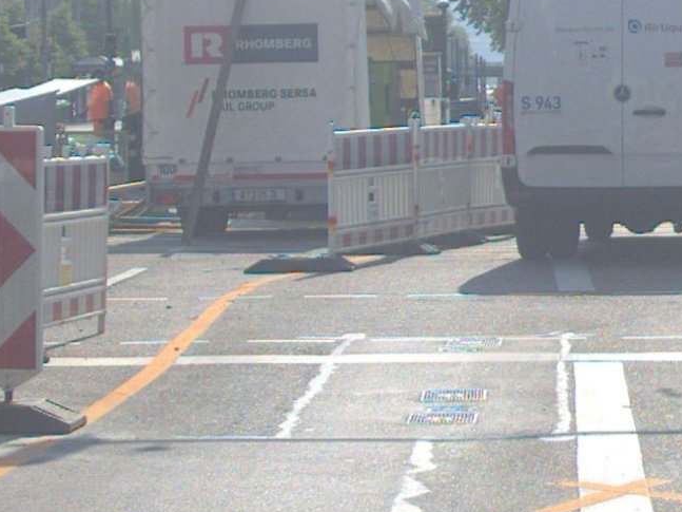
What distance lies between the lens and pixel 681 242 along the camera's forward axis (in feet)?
96.6

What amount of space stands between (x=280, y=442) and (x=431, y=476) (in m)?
1.46

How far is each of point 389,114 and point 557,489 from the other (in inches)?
806

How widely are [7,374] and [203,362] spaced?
1707 millimetres

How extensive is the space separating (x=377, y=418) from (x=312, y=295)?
8.10 metres

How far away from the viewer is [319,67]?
1311 inches

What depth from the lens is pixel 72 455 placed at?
1414 cm

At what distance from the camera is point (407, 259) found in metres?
27.7

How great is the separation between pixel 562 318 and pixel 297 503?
356 inches

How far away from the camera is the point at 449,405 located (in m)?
16.0

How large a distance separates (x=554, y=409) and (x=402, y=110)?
57.5ft

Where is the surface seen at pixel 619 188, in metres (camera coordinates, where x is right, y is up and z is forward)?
(2.08, 0.50, 26.96)

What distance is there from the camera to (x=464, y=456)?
1396 centimetres

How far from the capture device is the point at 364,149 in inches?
1310

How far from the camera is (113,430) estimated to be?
15.1 m

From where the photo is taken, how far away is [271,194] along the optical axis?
33.6 m

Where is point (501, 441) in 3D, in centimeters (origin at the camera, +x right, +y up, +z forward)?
(65, -75, 1466)

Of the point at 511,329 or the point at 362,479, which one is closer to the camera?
the point at 362,479

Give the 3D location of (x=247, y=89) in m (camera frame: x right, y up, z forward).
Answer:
(-0.86, 1.51, 33.19)
